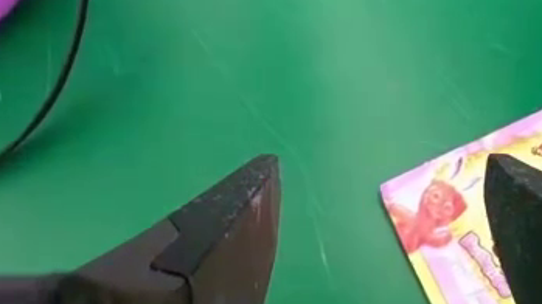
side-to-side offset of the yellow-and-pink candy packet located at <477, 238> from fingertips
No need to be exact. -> 4 cm to the right.
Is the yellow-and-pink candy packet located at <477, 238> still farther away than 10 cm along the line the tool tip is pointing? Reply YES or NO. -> NO.
